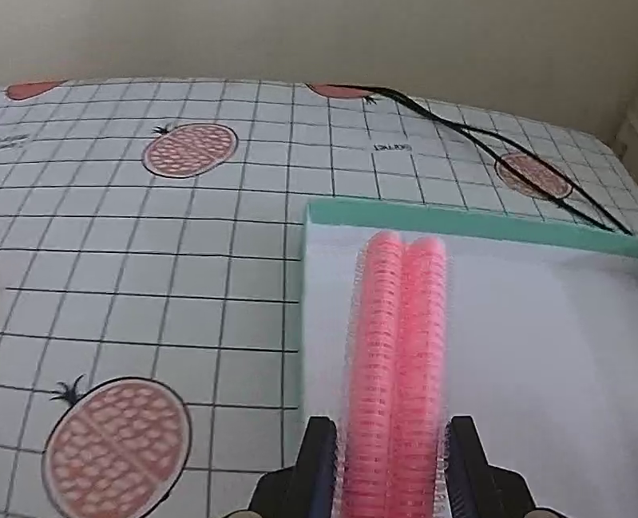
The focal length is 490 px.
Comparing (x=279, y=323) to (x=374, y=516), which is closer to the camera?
(x=374, y=516)

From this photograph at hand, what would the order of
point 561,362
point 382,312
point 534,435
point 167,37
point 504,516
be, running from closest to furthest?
point 504,516, point 382,312, point 534,435, point 561,362, point 167,37

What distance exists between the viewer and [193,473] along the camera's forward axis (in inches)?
6.89

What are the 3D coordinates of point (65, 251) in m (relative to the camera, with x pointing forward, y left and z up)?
(0.251, 0.143, 0.007)

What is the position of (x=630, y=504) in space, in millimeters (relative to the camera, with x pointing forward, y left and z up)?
(169, -140, -111)

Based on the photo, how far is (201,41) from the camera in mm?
463

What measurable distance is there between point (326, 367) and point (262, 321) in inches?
1.58

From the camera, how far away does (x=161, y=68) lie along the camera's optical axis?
1.577 ft

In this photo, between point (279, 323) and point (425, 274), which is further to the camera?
point (279, 323)

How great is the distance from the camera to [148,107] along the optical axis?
36.5 centimetres

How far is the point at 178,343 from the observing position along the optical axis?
217mm

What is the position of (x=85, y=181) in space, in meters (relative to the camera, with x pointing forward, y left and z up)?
(0.294, 0.154, 0.053)

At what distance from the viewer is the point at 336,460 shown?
4.04 inches

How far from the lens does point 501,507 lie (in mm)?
74

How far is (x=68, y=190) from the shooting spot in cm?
28.7

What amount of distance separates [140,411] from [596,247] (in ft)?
0.924

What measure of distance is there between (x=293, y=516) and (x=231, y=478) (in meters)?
0.111

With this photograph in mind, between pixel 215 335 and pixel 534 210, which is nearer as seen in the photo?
pixel 215 335

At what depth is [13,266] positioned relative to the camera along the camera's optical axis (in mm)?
239

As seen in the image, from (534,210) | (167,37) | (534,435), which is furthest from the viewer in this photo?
(167,37)

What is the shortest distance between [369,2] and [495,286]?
328 mm

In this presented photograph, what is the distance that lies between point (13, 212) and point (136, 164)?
0.291 feet

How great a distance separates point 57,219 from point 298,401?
0.606 ft
